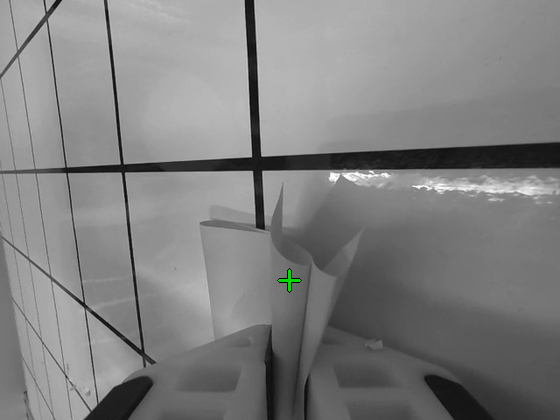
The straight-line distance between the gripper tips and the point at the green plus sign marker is 3.4cm.
